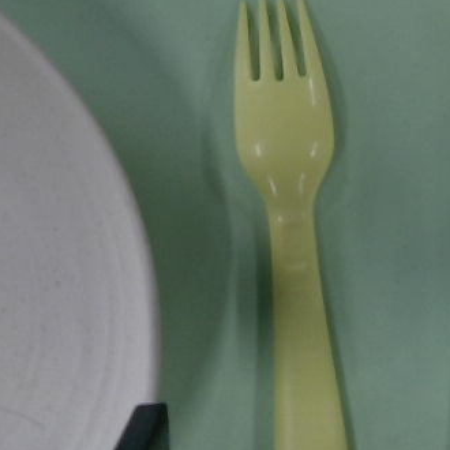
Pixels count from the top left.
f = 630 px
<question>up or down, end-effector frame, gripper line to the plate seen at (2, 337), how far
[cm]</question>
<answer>up 1.6 centimetres</answer>
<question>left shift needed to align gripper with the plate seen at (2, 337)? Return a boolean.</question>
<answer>true</answer>
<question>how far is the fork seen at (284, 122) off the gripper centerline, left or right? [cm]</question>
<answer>left 1.2 centimetres</answer>
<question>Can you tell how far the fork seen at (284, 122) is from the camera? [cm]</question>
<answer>approx. 17.1 centimetres</answer>
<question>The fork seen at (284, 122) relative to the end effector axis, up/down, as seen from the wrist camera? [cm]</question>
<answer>up 7.6 centimetres</answer>
